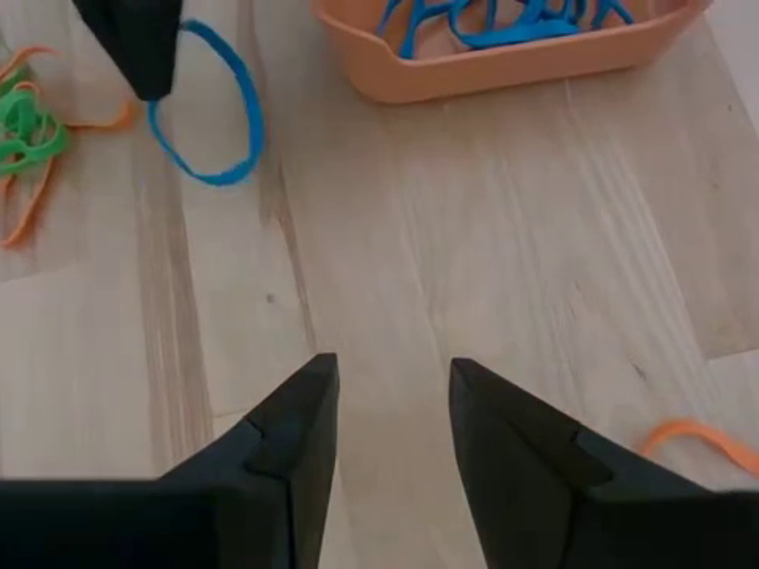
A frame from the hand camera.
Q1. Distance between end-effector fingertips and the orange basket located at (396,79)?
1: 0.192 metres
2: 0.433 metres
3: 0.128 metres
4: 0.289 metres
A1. 3

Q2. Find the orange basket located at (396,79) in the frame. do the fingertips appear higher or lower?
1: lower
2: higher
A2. 1

